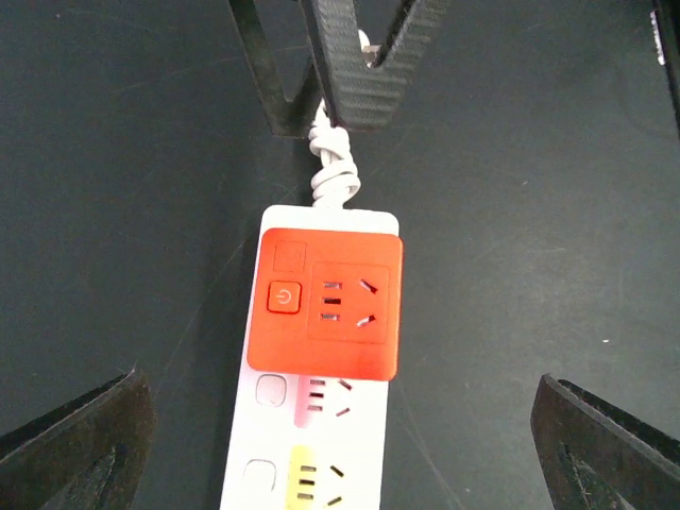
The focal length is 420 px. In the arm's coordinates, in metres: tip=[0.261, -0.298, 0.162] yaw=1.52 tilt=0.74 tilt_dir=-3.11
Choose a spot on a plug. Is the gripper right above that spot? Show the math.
Plug: pixel (330, 303)
Going straight down, the gripper lands at: (363, 391)
Error right in the image ≈ -0.011 m
Error up in the image ≈ 0.035 m
Image right, in the arm's axes = (cos(yaw), sin(yaw)) = (cos(1.52), sin(1.52)) = (0.051, 0.999)
Image up, in the arm's axes = (-sin(yaw), cos(yaw)) = (-0.999, 0.051)
Move = error right × image right + error up × image up = -0.011 × (0.051, 0.999) + 0.035 × (-0.999, 0.051) = (-0.036, -0.009) m
New position = tip + move = (0.261, -0.298) + (-0.036, -0.009) = (0.225, -0.307) m
Distance to move = √((-0.036)² + (-0.009)²) = 0.037 m
Lined up (within 0.02 m)? 0.037 ≥ 0.02, so no
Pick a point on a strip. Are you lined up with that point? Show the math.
Strip: pixel (278, 447)
Going straight down, the gripper lands at: (363, 391)
Error right in the image ≈ -0.043 m
Error up in the image ≈ -0.027 m
Image right, in the arm's axes = (cos(yaw), sin(yaw)) = (cos(1.52), sin(1.52)) = (0.051, 0.999)
Image up, in the arm's axes = (-sin(yaw), cos(yaw)) = (-0.999, 0.051)
Move = error right × image right + error up × image up = -0.043 × (0.051, 0.999) + (-0.027) × (-0.999, 0.051) = (0.025, -0.044) m
New position = tip + move = (0.261, -0.298) + (0.025, -0.044) = (0.286, -0.342) m
Distance to move = √(0.025² + (-0.044)²) = 0.051 m
Lined up (within 0.02 m)? 0.051 ≥ 0.02, so no
